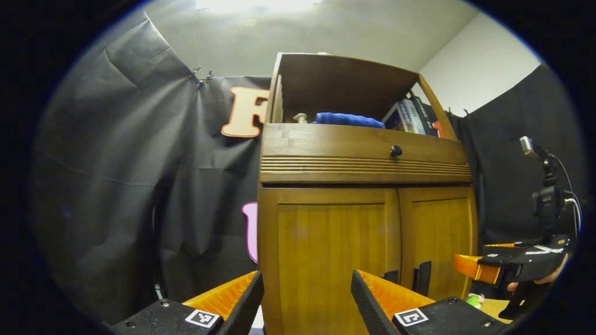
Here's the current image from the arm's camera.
Question: Find the distance between the spot at pixel (364,241) and the camera. Report lengths in meters.
Answer: 0.295

Question: Determine whether the spot at pixel (215,96) is positioned farther from the camera than the blue cloth @ (345,118). Reply YES or NO.
Answer: YES

Question: For this photo, is the round knob @ (395,151) or the spot at pixel (350,48) closer to the camera?
Answer: round knob @ (395,151)

Question: Can you tell how far the spot at pixel (345,211) is from the camera? Report lengths in meters.
Answer: 0.314

Question: How far away from the viewer does the spot at pixel (426,137) sit? Report lengths in meters.
Answer: 0.392

Question: The blue cloth @ (345,118) to the round knob @ (395,151), how far? Report lengths in meters.
Answer: 0.145

Question: camera to the spot at pixel (403,138) distance pls
Report lengths in meters.
Answer: 0.385

Question: Quick one: depth of the spot at pixel (336,161)? Report lengths in meters.
Answer: 0.350

